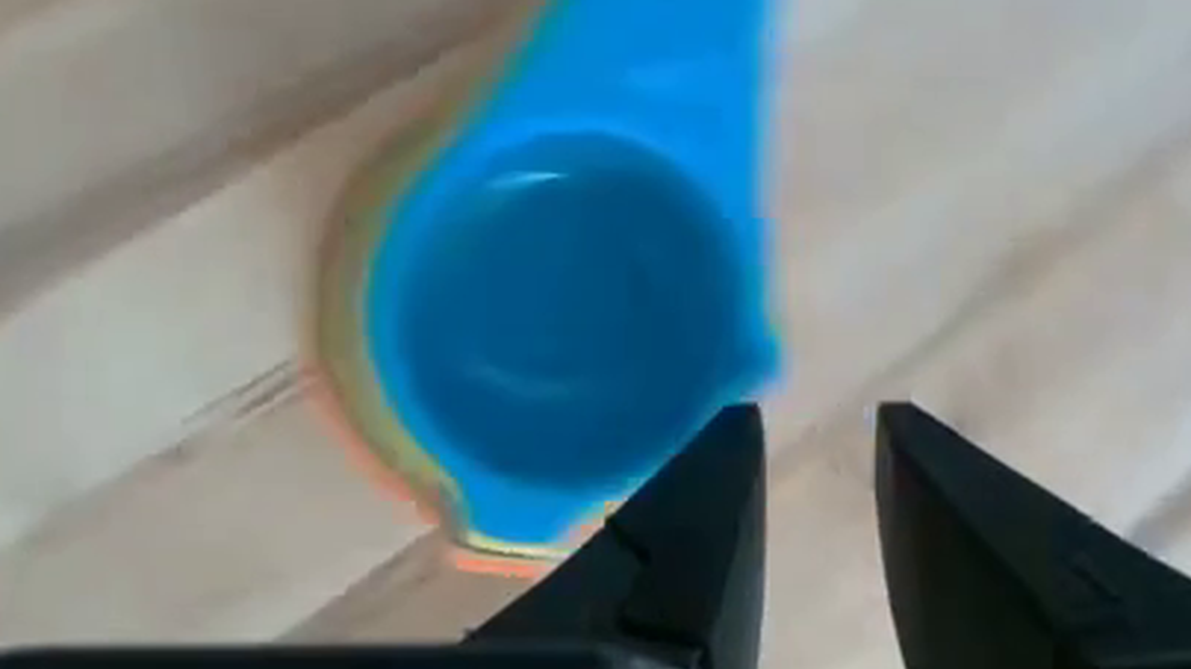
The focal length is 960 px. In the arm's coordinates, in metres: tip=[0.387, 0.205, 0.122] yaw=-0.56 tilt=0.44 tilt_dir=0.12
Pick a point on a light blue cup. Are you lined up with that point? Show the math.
Light blue cup: pixel (567, 337)
Spot straight below the gripper: (679, 356)
Error right in the picture ≈ -0.019 m
Error up in the picture ≈ 0.004 m
Picture right, in the arm's axes = (cos(yaw), sin(yaw)) = (cos(-0.56), sin(-0.56)) = (0.847, -0.531)
Picture up, in the arm's axes = (-sin(yaw), cos(yaw)) = (0.531, 0.847)
Move = error right · picture right + error up · picture up = -0.019 · (0.847, -0.531) + 0.004 · (0.531, 0.847) = (-0.014, 0.013) m
Goal = tip + move = (0.387, 0.205) + (-0.014, 0.013) = (0.373, 0.218) m
Distance to move = √((-0.014)² + 0.013²) = 0.019 m
Lined up (within 0.02 m)? 0.019 < 0.02, so yes
